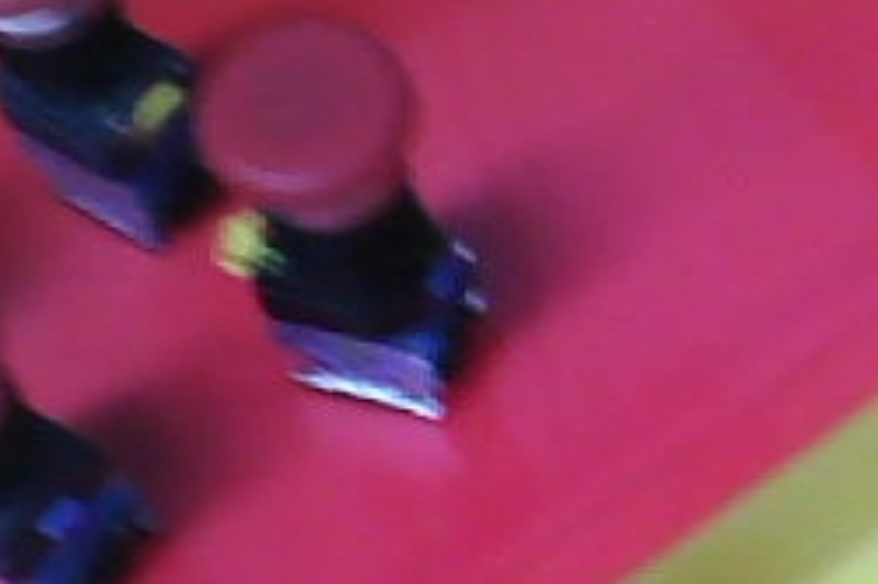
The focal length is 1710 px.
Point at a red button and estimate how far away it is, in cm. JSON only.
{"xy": [306, 106], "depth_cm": 30.9}
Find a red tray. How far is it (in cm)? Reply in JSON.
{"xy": [785, 61], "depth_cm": 40.0}
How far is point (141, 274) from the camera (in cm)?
39.4
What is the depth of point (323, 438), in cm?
36.9
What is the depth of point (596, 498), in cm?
35.6
